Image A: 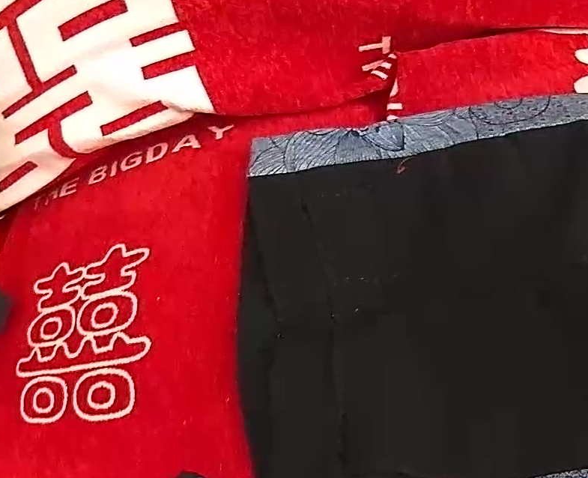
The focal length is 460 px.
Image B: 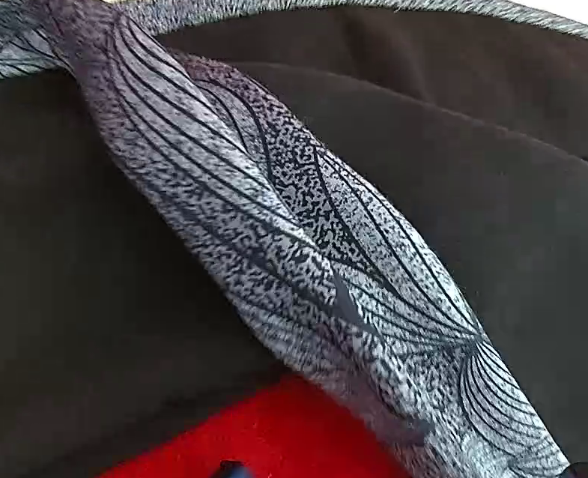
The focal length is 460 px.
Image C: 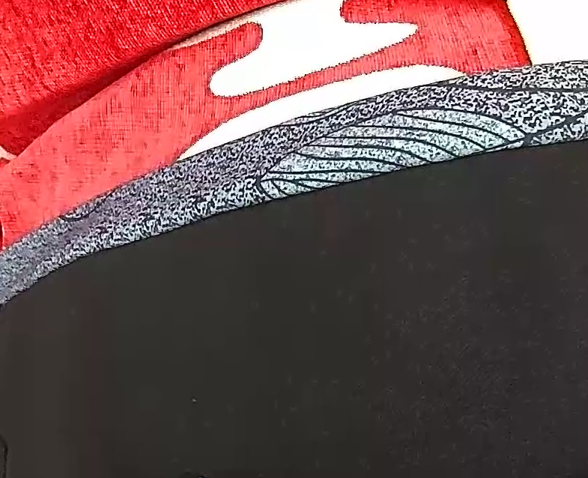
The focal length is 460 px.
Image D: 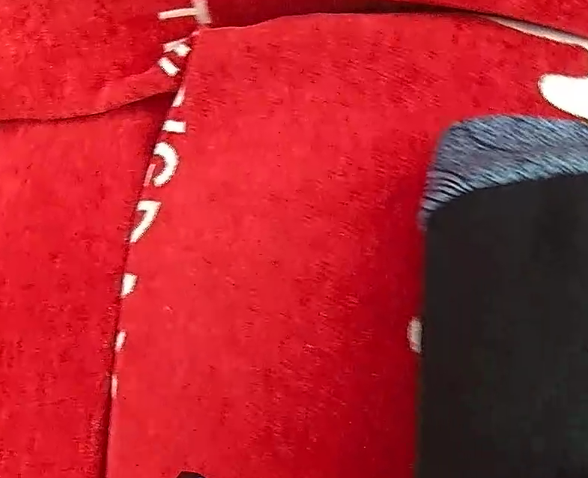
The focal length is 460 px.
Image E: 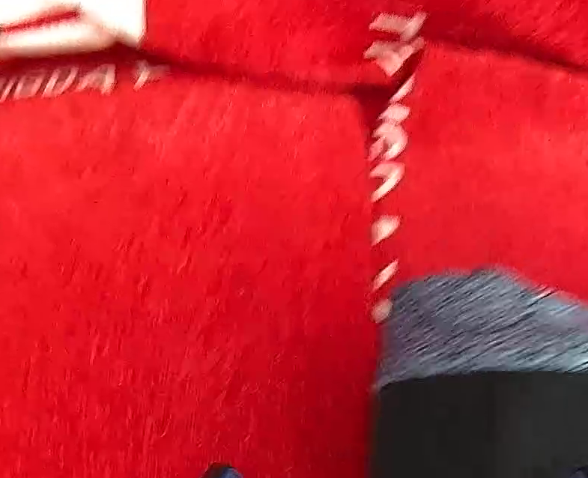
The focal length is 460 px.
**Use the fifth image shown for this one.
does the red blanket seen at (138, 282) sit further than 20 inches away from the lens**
No

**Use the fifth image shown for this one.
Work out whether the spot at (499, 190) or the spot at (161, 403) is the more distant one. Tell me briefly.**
The spot at (499, 190) is further away.

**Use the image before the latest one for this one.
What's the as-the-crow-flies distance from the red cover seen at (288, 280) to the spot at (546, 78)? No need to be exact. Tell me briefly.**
About 7 inches.

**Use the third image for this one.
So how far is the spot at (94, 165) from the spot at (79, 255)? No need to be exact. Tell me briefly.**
Straight line: 3 inches.

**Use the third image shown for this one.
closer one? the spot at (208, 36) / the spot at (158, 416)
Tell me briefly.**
The spot at (158, 416) is closest.

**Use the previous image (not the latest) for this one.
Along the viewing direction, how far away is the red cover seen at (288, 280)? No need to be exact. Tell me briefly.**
Depth: 8 inches.

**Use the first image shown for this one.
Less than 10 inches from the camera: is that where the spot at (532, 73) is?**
No

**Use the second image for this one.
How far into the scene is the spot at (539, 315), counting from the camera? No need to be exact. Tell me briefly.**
Looks like 5 inches.

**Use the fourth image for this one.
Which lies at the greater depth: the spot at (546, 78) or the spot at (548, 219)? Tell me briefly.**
The spot at (546, 78), I'd say.

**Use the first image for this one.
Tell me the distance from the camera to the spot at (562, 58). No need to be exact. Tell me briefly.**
Close to 16 inches.

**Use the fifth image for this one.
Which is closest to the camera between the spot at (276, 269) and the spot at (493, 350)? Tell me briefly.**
The nearer one is the spot at (493, 350).

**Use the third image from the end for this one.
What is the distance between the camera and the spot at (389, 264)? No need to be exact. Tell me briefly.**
About 5 inches from the camera.

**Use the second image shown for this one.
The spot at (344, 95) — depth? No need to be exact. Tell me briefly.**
Maybe 5 inches.

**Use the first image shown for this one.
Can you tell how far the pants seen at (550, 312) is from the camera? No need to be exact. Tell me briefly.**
I'd say 11 inches.

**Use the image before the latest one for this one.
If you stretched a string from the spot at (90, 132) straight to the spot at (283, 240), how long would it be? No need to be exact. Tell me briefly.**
roughly 6 inches

